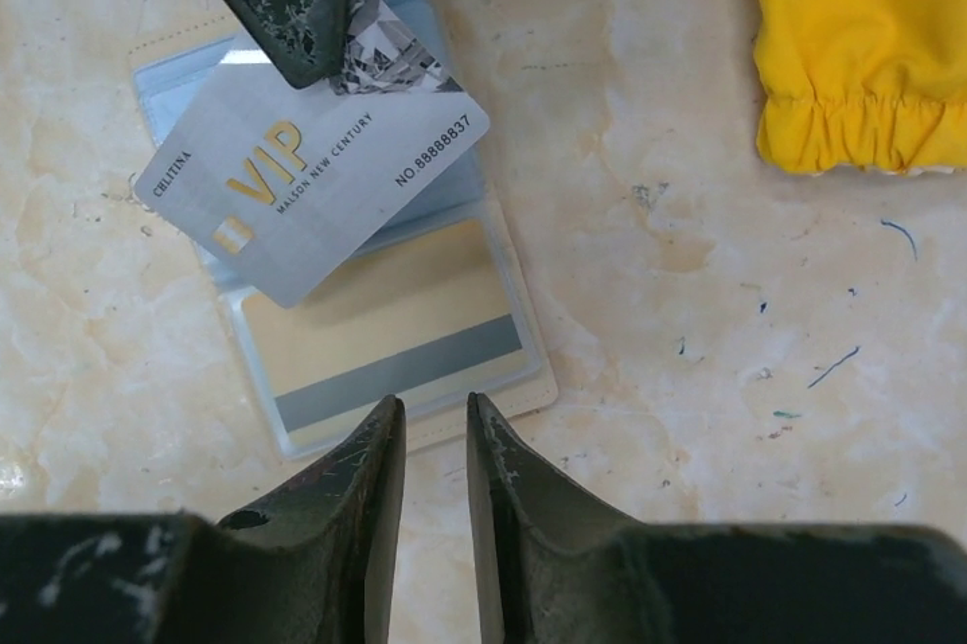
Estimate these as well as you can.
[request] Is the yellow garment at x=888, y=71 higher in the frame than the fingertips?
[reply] yes
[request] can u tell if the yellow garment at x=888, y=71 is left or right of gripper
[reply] right
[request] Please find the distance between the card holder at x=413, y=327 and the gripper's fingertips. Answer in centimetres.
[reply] 5.5 cm
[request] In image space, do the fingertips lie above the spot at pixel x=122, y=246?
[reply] no
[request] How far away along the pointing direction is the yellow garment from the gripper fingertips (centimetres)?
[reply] 9.5 cm
